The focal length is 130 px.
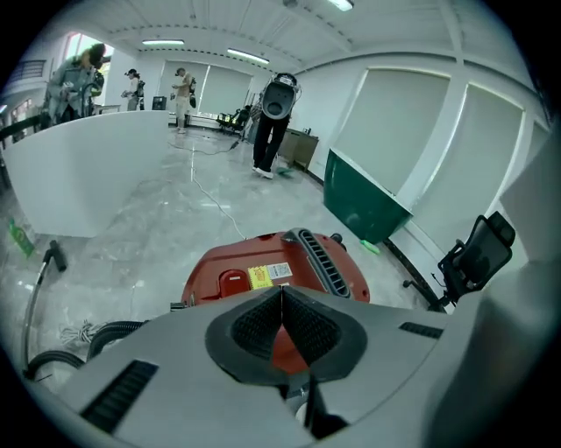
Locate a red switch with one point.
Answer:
(233, 281)

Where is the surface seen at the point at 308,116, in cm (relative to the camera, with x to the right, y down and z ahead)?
(64.7, -257.2, 265.3)

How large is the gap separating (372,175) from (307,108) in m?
2.390

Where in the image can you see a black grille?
(320, 259)

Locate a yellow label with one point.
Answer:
(260, 277)

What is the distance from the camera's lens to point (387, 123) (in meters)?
1.408

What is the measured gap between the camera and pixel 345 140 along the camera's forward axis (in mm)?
2088

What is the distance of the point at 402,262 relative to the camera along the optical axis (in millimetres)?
1288

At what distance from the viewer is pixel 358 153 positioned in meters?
1.929

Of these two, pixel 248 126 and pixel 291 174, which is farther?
pixel 248 126

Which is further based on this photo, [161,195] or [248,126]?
[248,126]

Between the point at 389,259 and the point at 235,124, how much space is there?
5355 mm

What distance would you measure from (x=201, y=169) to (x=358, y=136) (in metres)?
2.490

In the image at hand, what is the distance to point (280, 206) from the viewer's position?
1245 mm

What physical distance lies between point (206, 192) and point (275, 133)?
3.698 feet

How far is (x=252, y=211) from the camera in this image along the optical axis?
1.015 meters

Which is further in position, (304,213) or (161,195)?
(304,213)

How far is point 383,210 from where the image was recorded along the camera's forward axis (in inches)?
41.75

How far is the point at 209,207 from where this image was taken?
33.84 inches

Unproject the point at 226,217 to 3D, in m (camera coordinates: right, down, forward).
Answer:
(-0.367, -0.039, 0.852)
